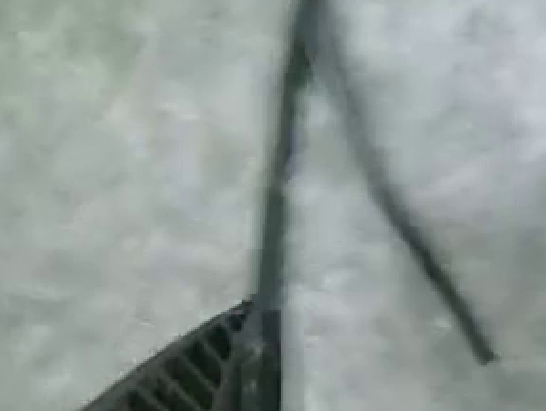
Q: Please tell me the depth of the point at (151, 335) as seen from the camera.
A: The point at (151, 335) sits 178 millimetres from the camera.
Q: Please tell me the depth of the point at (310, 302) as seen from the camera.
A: The point at (310, 302) sits 178 millimetres from the camera.
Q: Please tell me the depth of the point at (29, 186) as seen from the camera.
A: The point at (29, 186) sits 177 millimetres from the camera.
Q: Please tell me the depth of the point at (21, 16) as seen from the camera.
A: The point at (21, 16) sits 177 millimetres from the camera.
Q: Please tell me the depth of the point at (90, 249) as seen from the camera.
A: The point at (90, 249) sits 177 millimetres from the camera.
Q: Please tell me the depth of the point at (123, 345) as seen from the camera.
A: The point at (123, 345) sits 178 millimetres from the camera.
